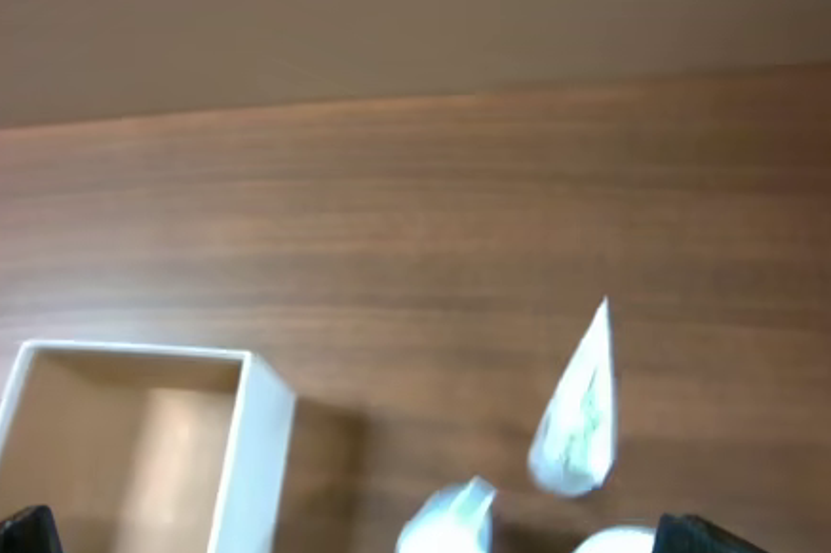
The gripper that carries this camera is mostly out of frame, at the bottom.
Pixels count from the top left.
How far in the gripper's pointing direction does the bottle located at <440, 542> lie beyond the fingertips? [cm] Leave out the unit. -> 14.4
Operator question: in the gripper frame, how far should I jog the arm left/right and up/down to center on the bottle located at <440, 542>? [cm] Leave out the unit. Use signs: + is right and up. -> 3.0, -14.4
